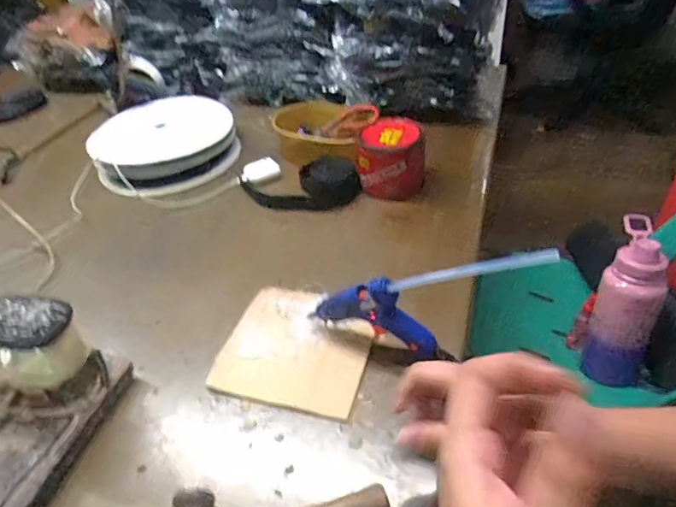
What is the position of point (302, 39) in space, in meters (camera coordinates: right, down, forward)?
(-0.069, -0.417, 0.982)

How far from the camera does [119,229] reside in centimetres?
78.9

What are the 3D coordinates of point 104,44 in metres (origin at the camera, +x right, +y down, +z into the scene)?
(-0.582, -0.519, 1.252)

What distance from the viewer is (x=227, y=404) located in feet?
1.642

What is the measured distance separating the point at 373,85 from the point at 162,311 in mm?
565

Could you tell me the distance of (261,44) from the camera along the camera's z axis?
3.390 ft

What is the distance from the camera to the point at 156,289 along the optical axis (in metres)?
0.800

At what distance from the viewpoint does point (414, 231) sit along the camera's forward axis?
0.798 meters

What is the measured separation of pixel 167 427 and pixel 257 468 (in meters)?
0.106

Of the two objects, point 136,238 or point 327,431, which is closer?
point 327,431

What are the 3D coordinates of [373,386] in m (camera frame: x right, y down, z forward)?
(0.037, 0.138, 0.498)

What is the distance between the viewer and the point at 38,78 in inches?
50.20

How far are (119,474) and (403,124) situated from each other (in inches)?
24.39

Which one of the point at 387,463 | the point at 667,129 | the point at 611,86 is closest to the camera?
the point at 387,463

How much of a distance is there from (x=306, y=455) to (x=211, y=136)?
65.2cm

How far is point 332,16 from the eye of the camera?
90.9 centimetres

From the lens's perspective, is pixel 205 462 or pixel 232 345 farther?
pixel 232 345

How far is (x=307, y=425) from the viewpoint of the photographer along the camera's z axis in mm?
475

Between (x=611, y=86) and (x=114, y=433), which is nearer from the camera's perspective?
(x=114, y=433)

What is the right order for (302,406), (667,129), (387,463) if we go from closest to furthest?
(387,463) < (302,406) < (667,129)

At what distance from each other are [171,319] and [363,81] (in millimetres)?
558

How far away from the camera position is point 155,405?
50.3 centimetres

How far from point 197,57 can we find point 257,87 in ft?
0.537
